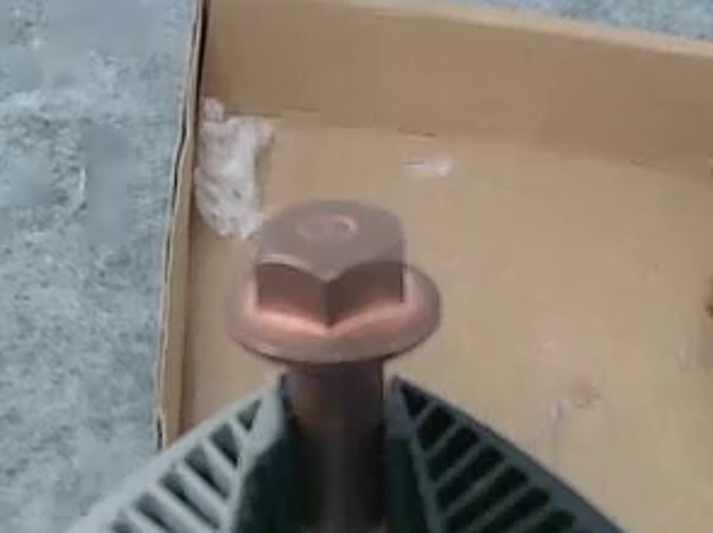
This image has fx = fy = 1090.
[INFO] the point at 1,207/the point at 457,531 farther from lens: the point at 1,207
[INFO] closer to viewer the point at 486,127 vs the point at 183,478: the point at 183,478
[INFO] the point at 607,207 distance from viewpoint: 29.4 centimeters
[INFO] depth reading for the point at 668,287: 27.9 centimeters
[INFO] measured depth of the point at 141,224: 26.3 centimeters
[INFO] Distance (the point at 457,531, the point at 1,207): 18.5 centimeters
